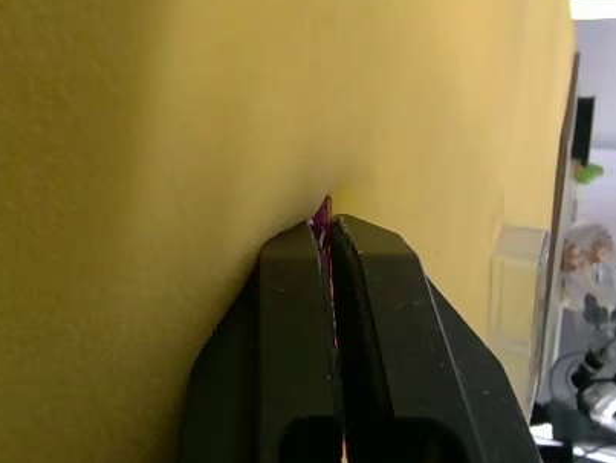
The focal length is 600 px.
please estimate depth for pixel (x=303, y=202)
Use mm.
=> 95 millimeters
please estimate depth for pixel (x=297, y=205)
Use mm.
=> 94 millimeters
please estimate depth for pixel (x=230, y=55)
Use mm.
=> 74 millimeters
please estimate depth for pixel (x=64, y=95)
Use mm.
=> 54 millimeters
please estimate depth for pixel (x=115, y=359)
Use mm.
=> 64 millimeters
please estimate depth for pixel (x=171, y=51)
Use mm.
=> 65 millimeters
